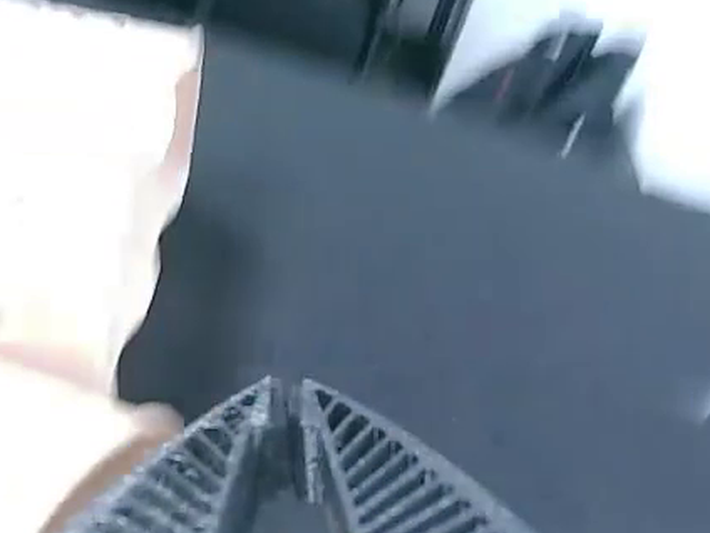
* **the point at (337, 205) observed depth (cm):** 34.7
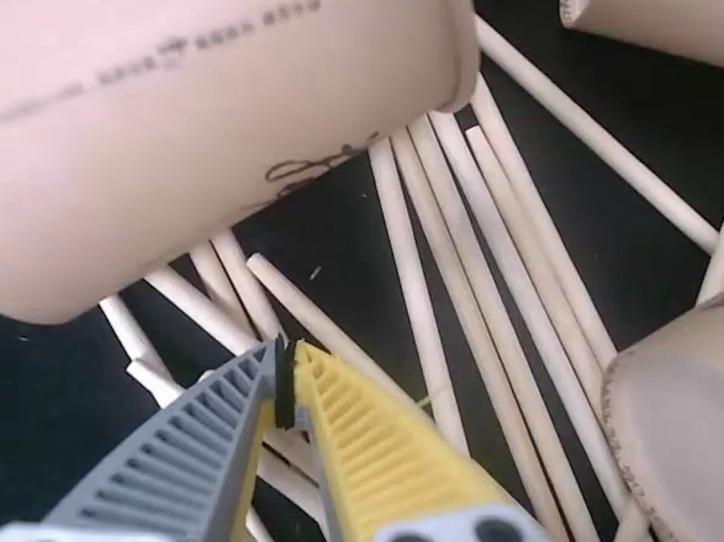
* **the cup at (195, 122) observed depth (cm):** 8.4
